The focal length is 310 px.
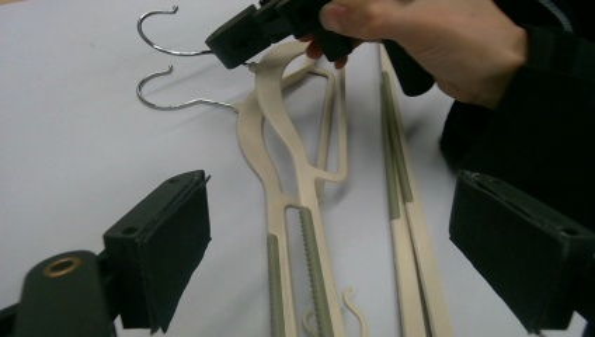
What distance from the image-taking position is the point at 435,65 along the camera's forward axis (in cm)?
17.7

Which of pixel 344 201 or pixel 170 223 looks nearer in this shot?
pixel 170 223

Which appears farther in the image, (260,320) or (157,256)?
(260,320)

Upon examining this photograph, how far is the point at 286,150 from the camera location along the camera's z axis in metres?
0.217

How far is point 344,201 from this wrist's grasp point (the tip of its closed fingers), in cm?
8.8

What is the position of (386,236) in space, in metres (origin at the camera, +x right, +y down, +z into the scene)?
(0.054, 0.042, 0.186)

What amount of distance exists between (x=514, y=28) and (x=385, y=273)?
0.508ft

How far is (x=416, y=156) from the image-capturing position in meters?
0.234

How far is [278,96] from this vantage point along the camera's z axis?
221 millimetres

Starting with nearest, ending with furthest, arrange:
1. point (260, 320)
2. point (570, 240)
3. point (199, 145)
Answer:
point (570, 240) < point (260, 320) < point (199, 145)

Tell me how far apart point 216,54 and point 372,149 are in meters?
0.130

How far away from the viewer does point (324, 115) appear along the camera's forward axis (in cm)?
24.6

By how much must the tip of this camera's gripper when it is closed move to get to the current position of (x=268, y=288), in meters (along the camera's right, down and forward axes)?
(-0.025, 0.054, 0.043)

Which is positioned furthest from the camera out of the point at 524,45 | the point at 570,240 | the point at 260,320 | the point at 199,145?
the point at 199,145

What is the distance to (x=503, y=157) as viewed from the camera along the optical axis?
7.28 inches

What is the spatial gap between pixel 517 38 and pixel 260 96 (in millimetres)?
158

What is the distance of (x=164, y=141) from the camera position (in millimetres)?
206

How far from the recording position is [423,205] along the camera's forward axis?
205mm

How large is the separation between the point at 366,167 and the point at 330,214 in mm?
50

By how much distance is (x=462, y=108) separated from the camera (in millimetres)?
207

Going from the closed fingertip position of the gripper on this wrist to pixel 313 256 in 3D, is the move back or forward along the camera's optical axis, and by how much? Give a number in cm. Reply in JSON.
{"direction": "forward", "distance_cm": 5.2}

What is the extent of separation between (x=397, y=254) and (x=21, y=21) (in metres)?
0.360

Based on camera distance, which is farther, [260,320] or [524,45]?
[524,45]

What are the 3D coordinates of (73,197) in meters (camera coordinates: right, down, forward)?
(-0.127, 0.016, 0.171)

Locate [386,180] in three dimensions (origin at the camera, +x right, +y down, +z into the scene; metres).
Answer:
(0.062, 0.008, 0.213)

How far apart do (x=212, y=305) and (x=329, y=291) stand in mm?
58

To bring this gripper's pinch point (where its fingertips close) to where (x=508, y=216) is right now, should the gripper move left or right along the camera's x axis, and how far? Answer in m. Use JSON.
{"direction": "right", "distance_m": 0.043}
